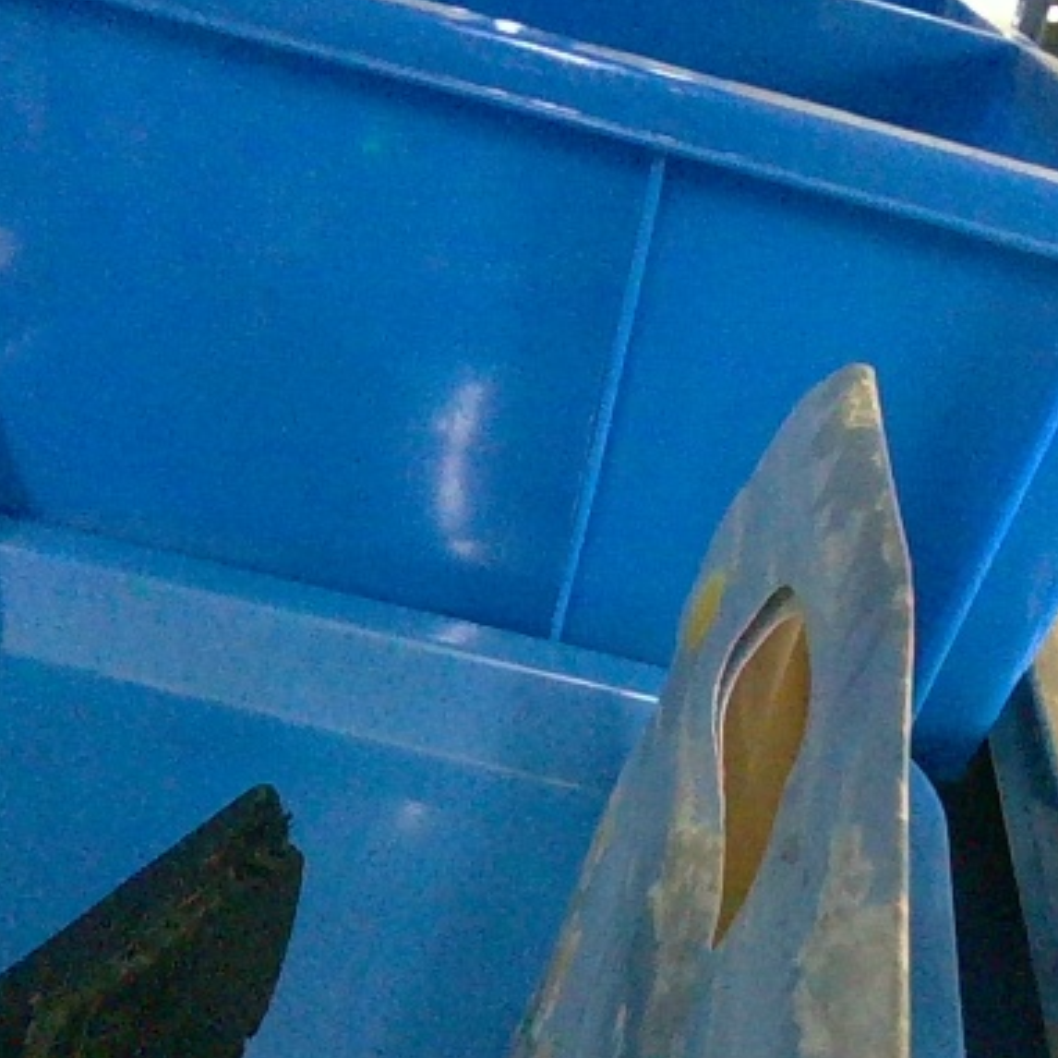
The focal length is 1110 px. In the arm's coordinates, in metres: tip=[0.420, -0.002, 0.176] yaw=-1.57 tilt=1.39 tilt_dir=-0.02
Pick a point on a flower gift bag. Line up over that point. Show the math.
Flower gift bag: at (710, 1056)
Spot straight below the gripper: (743, 833)
Gap right in the image ≈ -0.004 m
Gap up in the image ≈ -0.022 m
Image right, in the arm's axes = (cos(yaw), sin(yaw)) = (cos(-1.57), sin(-1.57)) = (0.001, -1.000)
Image up, in the arm's axes = (-sin(yaw), cos(yaw)) = (1.000, 0.001)
Move = gap right * image right + gap up * image up = -0.004 * (0.001, -1.000) + (-0.022) * (1.000, 0.001) = (-0.022, 0.004) m
Target = tip + move = (0.420, -0.002) + (-0.022, 0.004) = (0.398, 0.002) m
Distance to move = sqrt((-0.022)^2 + 0.004^2) = 0.022 m
Already lined up (within 0.02 m)? 0.022 >= 0.02, so no
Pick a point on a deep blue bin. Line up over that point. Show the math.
Deep blue bin: at (225, 258)
Spot straight below the gripper: (743, 833)
Gap right in the image ≈ -0.107 m
Gap up in the image ≈ 0.177 m
Image right, in the arm's axes = (cos(yaw), sin(yaw)) = (cos(-1.57), sin(-1.57)) = (0.001, -1.000)
Image up, in the arm's axes = (-sin(yaw), cos(yaw)) = (1.000, 0.001)
Move = gap right * image right + gap up * image up = -0.107 * (0.001, -1.000) + 0.177 * (1.000, 0.001) = (0.177, 0.107) m
Target = tip + move = (0.420, -0.002) + (0.177, 0.107) = (0.597, 0.105) m
Distance to move = sqrt(0.177^2 + 0.107^2) = 0.207 m
Already lined up (within 0.02 m)? 0.207 >= 0.02, so no
